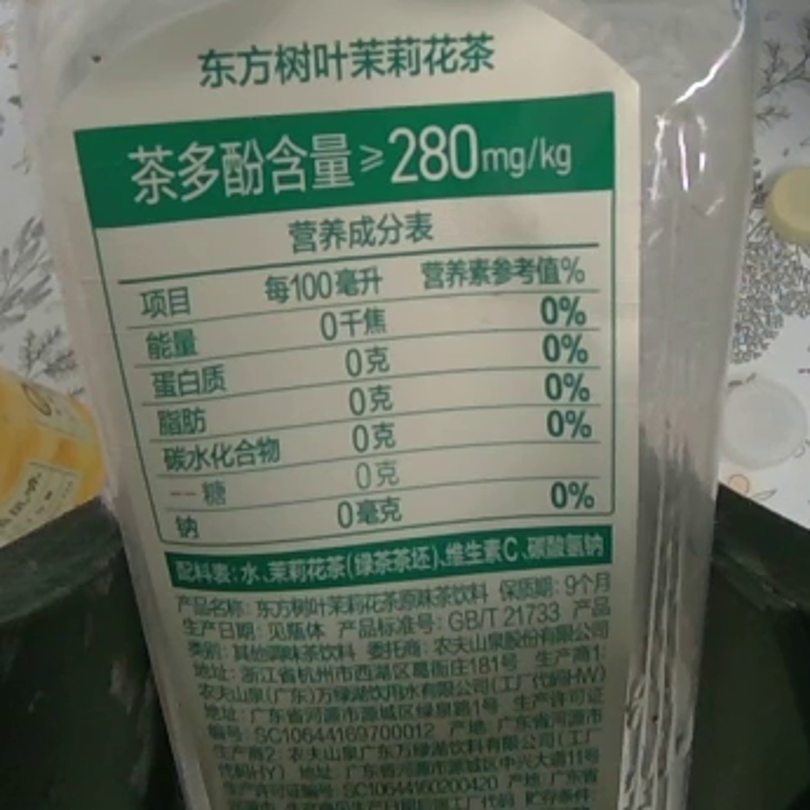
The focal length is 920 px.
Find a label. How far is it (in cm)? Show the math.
Position in the image: (362, 181)
Opposite edges: (109, 420), (637, 423)
Apparent span = sqrt((637 - 109)^2 + (423 - 420)^2) = 528 px
True span ≈ 4.3 cm
Distance = focal length * true span / apparent span = 920 * 4.3 / 528 = 7.5 cm
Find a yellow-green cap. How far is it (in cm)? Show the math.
Position in the image: (804, 205)
Opposite edges: (806, 167), (806, 245)
Apparent span = 245 - 167 = 78 px
True span ≈ 3.2 cm
Distance = focal length * true span / apparent span = 920 * 3.2 / 78 = 37.7 cm
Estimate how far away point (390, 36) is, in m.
0.066
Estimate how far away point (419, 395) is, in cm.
7.3
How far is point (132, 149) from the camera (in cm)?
6.6
